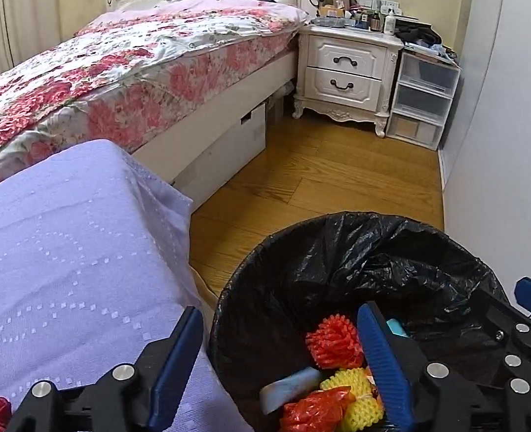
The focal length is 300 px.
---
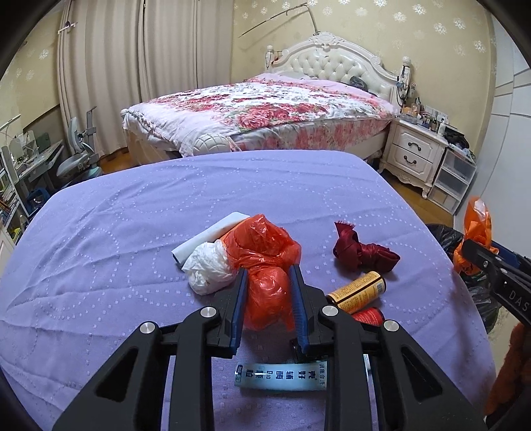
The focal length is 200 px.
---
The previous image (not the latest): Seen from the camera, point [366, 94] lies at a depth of 1.449 metres.
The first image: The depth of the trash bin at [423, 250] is 0.285 metres.
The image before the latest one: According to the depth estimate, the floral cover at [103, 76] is 0.556 metres from the camera.
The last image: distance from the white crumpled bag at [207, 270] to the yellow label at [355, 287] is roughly 0.114 metres
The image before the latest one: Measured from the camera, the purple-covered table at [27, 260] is 0.165 metres away.
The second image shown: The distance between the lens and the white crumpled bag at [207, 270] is 0.144 metres.
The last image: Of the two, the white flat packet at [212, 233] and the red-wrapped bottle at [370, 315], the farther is the white flat packet.
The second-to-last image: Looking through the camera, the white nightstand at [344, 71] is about 1.416 metres away.
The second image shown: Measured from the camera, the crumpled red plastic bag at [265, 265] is 0.130 metres away.
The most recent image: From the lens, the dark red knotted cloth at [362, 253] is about 0.174 metres away.
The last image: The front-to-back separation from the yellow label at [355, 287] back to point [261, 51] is 2.060 metres.
